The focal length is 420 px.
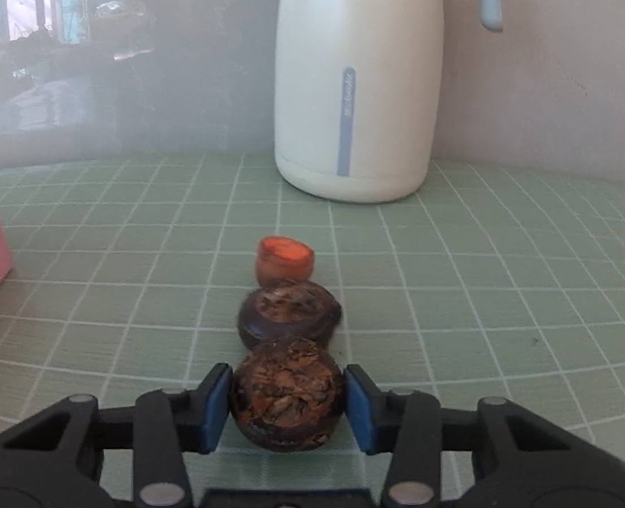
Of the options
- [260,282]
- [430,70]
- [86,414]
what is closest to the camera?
[86,414]

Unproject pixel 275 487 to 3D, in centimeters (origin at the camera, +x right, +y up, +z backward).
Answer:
(-1.3, -8.4, -13.5)

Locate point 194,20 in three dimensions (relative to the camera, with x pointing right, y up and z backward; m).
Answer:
(-0.108, 0.222, -0.345)

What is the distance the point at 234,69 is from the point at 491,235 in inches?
10.77

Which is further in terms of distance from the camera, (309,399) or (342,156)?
(342,156)

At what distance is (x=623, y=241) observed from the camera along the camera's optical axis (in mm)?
294

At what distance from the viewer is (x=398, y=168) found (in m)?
0.298

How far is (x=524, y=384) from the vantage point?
17.4cm

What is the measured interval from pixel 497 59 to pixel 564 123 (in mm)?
111

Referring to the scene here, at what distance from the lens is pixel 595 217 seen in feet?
1.059

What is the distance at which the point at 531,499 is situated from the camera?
50mm

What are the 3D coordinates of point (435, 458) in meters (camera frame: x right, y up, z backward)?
(0.022, -0.035, -0.065)

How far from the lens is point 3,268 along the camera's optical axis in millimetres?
215

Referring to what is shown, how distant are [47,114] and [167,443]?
0.451 metres

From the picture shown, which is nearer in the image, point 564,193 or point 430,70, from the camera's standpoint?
point 430,70

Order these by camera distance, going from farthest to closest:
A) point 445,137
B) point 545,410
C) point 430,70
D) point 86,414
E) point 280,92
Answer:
point 445,137 > point 280,92 > point 430,70 > point 545,410 > point 86,414

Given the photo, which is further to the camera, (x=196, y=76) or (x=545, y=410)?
(x=196, y=76)

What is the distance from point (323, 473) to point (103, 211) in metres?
0.249

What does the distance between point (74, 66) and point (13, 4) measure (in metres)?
0.116

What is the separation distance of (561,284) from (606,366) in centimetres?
7.0

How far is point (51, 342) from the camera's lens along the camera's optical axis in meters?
0.180

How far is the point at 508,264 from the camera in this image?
0.836ft

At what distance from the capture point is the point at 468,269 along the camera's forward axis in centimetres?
24.8
